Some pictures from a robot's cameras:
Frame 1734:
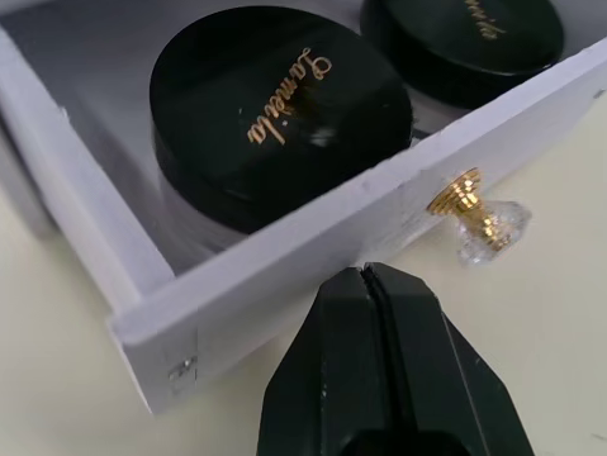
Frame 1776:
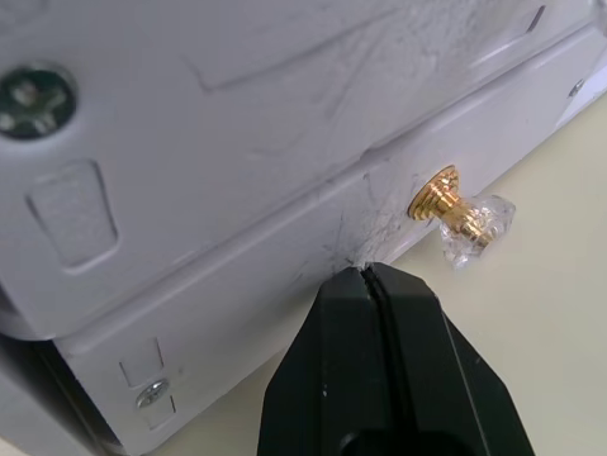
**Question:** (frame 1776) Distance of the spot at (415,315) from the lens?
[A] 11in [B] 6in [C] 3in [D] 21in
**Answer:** C

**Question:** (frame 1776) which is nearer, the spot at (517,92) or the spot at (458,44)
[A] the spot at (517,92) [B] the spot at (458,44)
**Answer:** B

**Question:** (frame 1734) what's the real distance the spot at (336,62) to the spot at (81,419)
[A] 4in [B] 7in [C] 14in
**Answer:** A

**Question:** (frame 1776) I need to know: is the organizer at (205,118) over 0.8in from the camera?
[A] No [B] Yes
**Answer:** B

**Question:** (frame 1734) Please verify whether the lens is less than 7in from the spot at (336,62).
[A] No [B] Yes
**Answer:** B

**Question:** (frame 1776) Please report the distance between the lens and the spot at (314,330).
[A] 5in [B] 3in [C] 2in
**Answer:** B

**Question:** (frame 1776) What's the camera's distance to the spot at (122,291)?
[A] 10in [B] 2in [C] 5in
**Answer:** B

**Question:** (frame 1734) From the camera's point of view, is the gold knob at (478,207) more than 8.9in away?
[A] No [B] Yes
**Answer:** A

